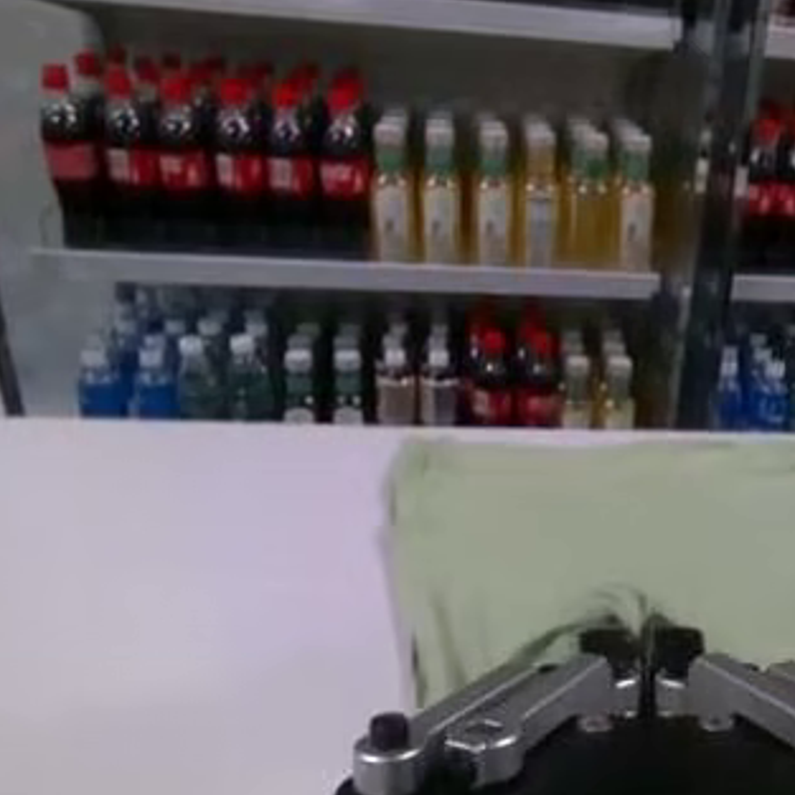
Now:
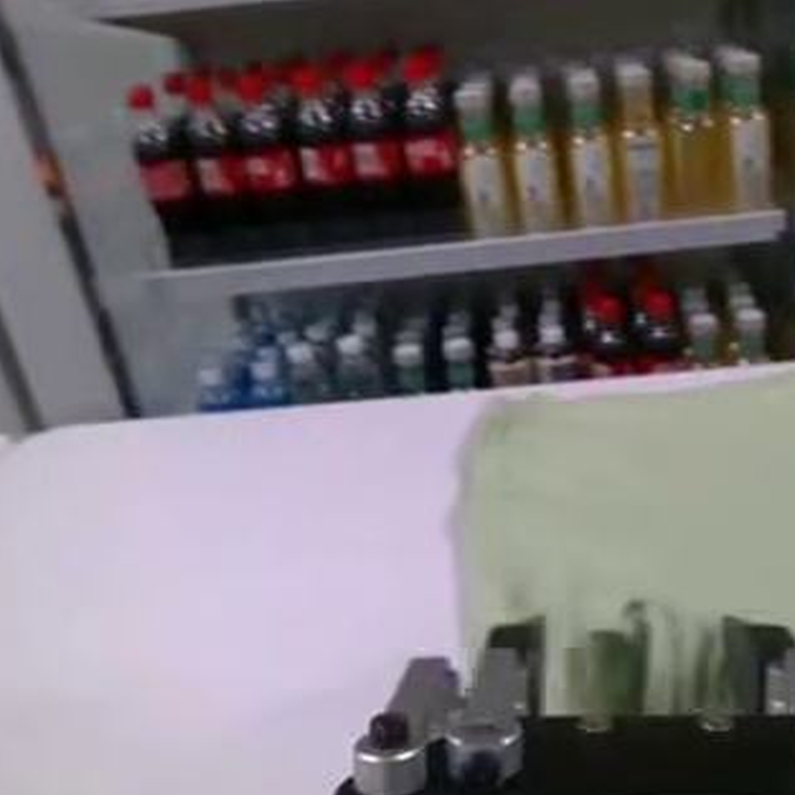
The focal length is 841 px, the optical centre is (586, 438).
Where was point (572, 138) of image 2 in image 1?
[479, 183]
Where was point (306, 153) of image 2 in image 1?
[221, 158]
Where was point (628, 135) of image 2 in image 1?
[530, 189]
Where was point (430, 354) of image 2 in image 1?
[320, 362]
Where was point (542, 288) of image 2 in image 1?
[432, 312]
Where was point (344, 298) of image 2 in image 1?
[237, 296]
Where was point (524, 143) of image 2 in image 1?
[433, 181]
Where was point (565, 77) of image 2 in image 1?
[477, 128]
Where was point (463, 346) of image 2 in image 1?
[353, 358]
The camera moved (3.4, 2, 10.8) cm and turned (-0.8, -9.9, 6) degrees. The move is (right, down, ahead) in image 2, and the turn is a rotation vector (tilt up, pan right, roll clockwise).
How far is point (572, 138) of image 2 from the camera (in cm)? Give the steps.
Same point in image 1: (479, 183)
Lens distortion: small
With the camera's turn undone = (479, 183) rotated by (0.8, 9.9, -6) degrees = (598, 178)
Disparity in y = 178 − 138 = 40 px
Pixels from centre = 178 − 438 = -260 px
Depth = (focal length × move down − pixels from centre × move ahead) ÷ disparity = (841 × 2 − (-260) × 10.8) ÷ 40 = (1682 − (-2808)) ÷ 40 = 4490 ÷ 40 = 112.2 cm
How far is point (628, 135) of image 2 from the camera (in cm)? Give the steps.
Same point in image 1: (530, 189)
Lens distortion: small
With the camera's turn undone = (530, 189) rotated by (0.8, 9.9, -6) degrees = (649, 176)
Disparity in y = 176 − 135 = 41 px
Pixels from centre = 176 − 438 = -262 px
Depth = (focal length × move down − pixels from centre × move ahead) ÷ disparity = (841 × 2 − (-262) × 10.8) ÷ 41 = (1682 − (-2829.6)) ÷ 41 = 4511.6 ÷ 41 = 110.0 cm
